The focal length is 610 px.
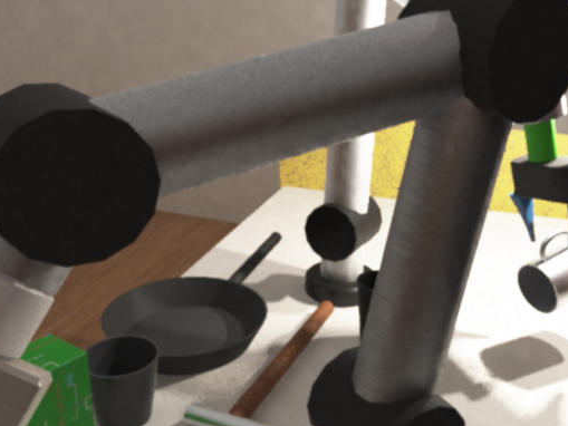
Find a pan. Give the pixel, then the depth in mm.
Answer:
(193, 317), 996 mm

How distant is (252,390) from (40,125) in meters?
0.529

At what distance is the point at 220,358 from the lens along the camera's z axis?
85.1 centimetres

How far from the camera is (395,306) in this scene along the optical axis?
46.2 centimetres

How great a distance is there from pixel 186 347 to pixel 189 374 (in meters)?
0.064

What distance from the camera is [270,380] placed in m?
0.807

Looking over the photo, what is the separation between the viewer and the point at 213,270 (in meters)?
1.171

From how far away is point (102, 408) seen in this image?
2.394 ft

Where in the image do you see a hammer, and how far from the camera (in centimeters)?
[257, 393], 77.9 centimeters

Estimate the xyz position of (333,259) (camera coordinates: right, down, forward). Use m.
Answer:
(0.082, 0.077, 1.021)

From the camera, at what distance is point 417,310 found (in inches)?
17.90

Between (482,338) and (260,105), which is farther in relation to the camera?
(482,338)

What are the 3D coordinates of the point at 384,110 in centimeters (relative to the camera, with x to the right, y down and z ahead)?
(6.7, -6.8, 40.2)

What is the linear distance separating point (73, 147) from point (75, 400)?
352 mm

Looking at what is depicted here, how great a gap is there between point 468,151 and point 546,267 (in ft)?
1.636

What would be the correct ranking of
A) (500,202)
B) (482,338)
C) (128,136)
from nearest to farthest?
(128,136) → (482,338) → (500,202)

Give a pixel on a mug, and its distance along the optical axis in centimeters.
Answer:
(562,273), 83.9 centimeters

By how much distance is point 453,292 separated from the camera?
45.5cm

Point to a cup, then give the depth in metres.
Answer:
(124, 393), 0.717 metres

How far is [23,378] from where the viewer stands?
35.0 centimetres

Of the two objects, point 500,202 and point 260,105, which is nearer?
point 260,105
